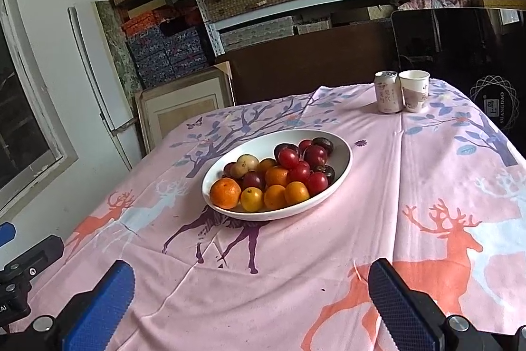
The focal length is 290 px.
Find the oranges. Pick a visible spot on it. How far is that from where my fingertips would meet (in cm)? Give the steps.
Where the fingertips would meet: pixel (255, 261), depth ≈ 12.9 cm
Oranges: pixel (225, 191), depth ≈ 42.8 cm
Forward = object depth - fingertip depth = 42.8 - 12.9 = 29.9 cm
Right of the fingertips ≈ -4.0 cm
Down from the fingertips ≈ -2.0 cm
Straight-line distance = sqrt(forward^2 + right^2 + down^2) = sqrt(29.9^2 + (-4.0)^2 + (-2.0)^2) = 30.2 cm
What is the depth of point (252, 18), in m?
1.342
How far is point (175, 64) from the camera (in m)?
1.666
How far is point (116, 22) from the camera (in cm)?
156.0
